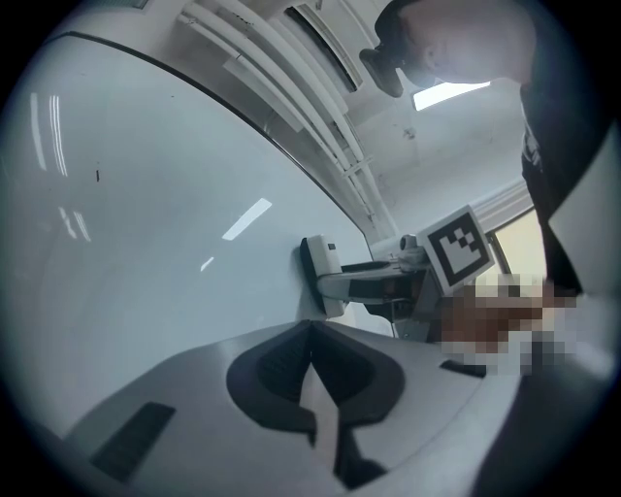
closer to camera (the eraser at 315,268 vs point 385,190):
eraser at 315,268
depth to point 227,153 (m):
0.16
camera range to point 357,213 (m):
2.57
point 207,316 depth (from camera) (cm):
9
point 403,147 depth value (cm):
180
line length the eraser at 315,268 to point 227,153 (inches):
8
